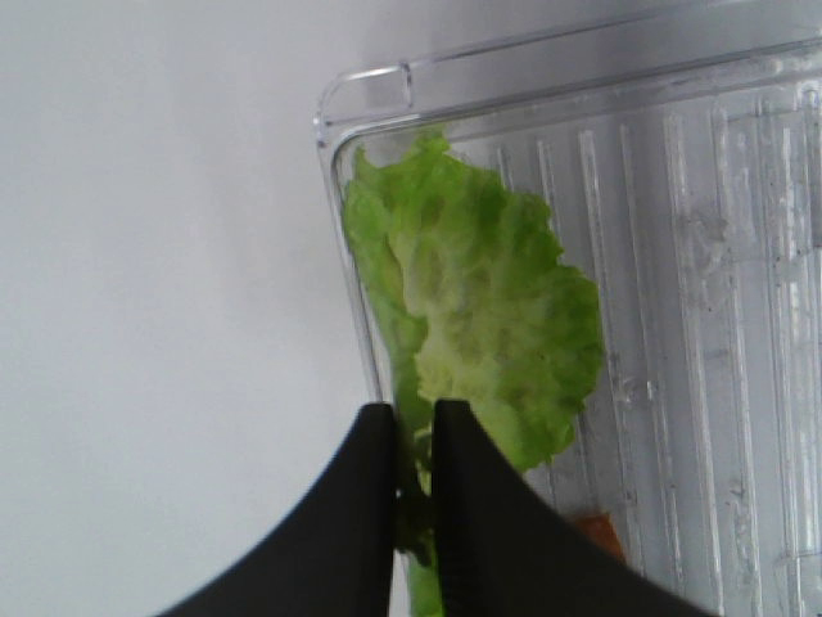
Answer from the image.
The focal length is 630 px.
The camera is 18.0 cm above the work surface.
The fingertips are 6.9 cm off the work surface.
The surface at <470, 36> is 0.0 cm above the work surface.
